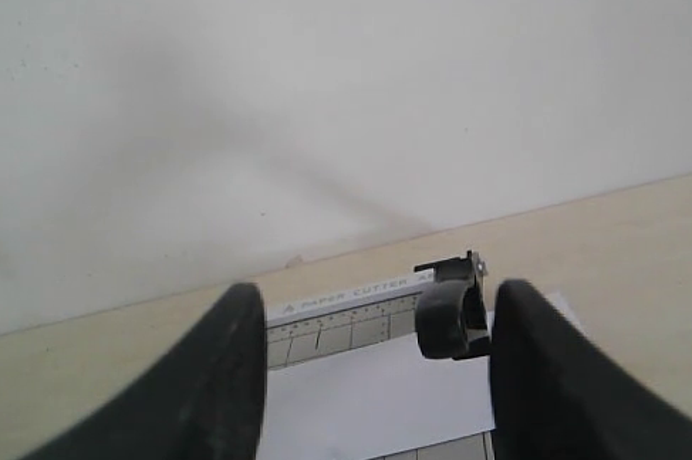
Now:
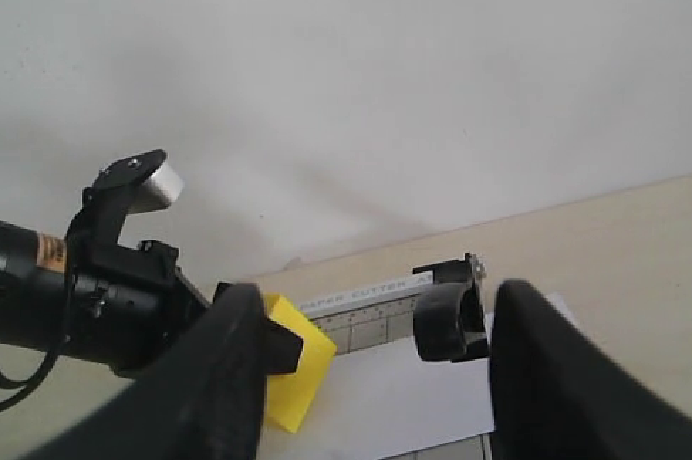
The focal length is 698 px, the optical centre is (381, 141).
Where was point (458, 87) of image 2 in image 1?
[459, 85]
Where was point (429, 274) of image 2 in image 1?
[431, 272]
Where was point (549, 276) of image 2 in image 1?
[550, 274]
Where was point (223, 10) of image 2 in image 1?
[224, 8]
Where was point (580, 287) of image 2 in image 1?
[581, 285]
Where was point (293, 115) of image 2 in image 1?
[294, 113]
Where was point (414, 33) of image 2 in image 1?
[415, 31]
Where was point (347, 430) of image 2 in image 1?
[348, 428]
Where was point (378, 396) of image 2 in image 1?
[379, 394]
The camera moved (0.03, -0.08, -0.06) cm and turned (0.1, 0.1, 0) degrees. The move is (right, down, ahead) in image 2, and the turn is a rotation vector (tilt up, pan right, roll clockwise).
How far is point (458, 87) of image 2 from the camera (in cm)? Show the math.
Match in image 1: (459, 85)
Lens distortion: small
Corrected for the turn = (459, 85) rotated by (-0.1, -0.1, 0) degrees = (458, 86)
Disparity in y = 86 - 87 = -1 px, too small to triangulate
Depth: about 63.5 cm
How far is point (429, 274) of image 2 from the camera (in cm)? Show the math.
Match in image 1: (431, 272)
Lens distortion: small
Corrected for the turn = (431, 272) rotated by (-0.1, -0.1, 0) degrees = (430, 273)
Disparity in x = 430 - 429 = 1 px, too small to triangulate
Depth: about 56.1 cm
